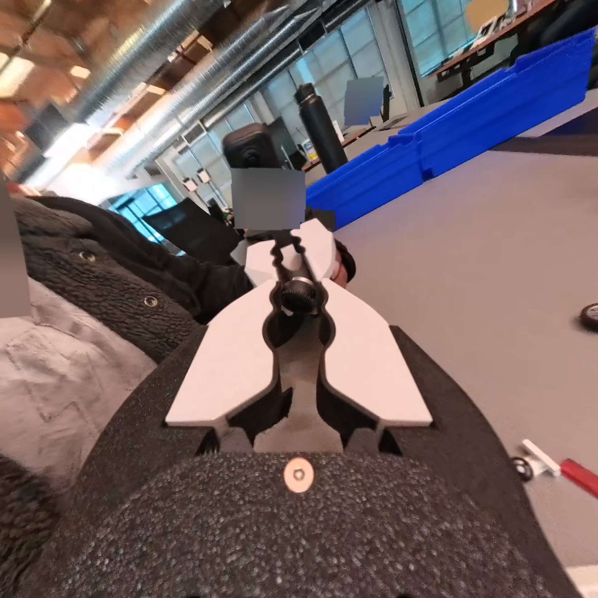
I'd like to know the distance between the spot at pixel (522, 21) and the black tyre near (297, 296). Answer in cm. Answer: Around 352.6cm.
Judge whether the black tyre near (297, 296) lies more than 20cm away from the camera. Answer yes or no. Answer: no
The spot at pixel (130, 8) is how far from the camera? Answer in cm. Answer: Maybe 298.7cm.
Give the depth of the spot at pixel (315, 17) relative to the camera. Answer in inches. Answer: 185.1in from the camera.
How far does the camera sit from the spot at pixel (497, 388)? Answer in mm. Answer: Looks like 173mm.
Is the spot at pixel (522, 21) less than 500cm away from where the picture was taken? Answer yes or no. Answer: yes
